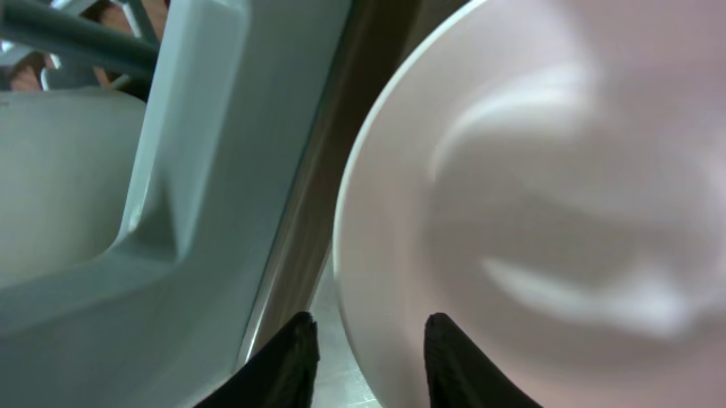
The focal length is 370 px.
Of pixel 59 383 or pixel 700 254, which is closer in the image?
pixel 59 383

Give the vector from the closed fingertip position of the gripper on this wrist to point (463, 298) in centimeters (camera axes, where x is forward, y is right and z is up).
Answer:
(2.2, 3.2, 0.4)

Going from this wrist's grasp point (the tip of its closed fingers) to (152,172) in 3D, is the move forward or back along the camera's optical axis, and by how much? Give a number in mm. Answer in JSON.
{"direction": "back", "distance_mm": 18}

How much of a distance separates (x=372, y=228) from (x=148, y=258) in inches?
2.04

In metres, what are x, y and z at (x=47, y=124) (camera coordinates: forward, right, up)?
(0.088, -0.077, 0.020)

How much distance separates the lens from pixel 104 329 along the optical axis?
0.071 m

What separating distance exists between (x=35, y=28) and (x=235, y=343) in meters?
0.106

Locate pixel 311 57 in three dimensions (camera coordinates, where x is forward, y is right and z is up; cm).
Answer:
(10.0, -1.5, 4.0)

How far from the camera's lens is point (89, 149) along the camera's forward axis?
0.091 metres

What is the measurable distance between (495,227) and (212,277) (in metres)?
0.083

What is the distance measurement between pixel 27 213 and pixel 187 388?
0.066 meters

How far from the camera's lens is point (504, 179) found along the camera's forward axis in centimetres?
11.0

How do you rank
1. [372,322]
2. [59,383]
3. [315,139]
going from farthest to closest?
[315,139], [372,322], [59,383]

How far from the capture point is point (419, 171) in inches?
4.20

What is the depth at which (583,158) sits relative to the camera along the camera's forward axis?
105 millimetres

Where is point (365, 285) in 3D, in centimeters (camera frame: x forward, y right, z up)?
(9.5, 0.0, -2.1)

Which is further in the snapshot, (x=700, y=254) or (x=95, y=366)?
(x=700, y=254)

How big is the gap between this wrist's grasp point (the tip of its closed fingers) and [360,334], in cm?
0.6

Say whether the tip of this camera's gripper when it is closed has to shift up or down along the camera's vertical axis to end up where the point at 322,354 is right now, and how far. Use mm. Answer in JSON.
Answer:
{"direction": "down", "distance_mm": 22}

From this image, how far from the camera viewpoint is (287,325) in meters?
0.083

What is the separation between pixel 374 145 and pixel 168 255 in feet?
0.171

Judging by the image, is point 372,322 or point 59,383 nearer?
point 59,383

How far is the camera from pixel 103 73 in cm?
14.6

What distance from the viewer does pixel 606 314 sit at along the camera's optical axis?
11.0 cm

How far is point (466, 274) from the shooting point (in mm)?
117

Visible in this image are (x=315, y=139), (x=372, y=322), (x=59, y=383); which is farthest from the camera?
(x=315, y=139)

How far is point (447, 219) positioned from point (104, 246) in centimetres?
9.2
